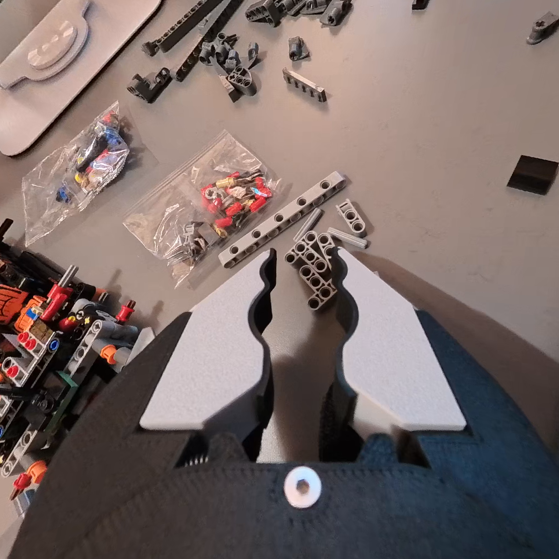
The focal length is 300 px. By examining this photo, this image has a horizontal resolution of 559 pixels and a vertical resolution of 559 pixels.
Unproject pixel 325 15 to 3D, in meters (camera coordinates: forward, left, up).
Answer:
(0.213, -0.035, 0.190)

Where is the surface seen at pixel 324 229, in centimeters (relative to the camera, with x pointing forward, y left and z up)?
(16.8, -2.7, 2.9)

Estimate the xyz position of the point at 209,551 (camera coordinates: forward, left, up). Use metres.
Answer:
(0.043, 0.010, -0.039)

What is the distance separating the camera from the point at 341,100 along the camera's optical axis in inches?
7.49

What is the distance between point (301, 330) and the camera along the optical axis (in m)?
0.15

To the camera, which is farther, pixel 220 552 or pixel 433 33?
pixel 433 33

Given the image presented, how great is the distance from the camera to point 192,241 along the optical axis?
186mm

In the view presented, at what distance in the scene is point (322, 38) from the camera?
0.699ft

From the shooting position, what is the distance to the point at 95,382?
0.585 feet

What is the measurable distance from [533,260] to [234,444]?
5.74 inches

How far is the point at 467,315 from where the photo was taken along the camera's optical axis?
0.13 m

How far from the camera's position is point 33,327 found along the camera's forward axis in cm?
17.6

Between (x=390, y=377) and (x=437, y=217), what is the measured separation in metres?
0.11

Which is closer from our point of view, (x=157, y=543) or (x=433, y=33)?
(x=157, y=543)

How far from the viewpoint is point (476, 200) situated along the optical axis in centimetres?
14.1

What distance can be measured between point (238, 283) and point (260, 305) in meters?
0.01

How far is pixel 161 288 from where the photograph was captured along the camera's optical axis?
0.20 m

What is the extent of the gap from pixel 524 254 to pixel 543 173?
0.130 feet

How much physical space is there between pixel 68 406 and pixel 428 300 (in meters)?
0.20

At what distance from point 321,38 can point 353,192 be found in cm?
13.3
